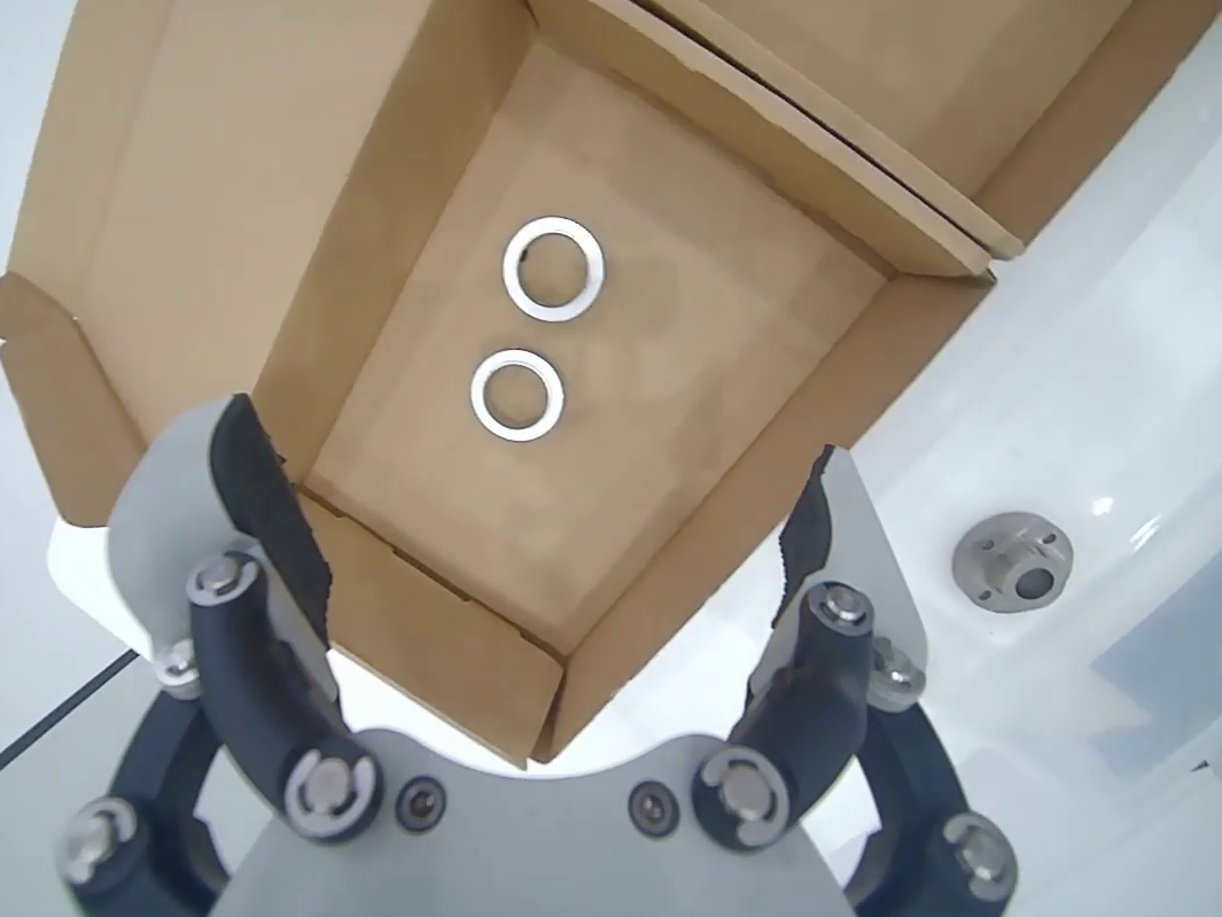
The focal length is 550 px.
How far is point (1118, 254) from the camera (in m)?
0.228
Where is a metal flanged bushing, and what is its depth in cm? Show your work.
Location: (537, 227)
Endpoints: (553, 217), (553, 321)
Size in pixels = 321 - 217 = 104 px
Actual size ≈ 4.9 cm
Depth = focal length × actual size / size in pixels = 550 × 4.9 / 104 = 25.9 cm
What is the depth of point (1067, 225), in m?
0.229
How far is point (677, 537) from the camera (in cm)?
30.5
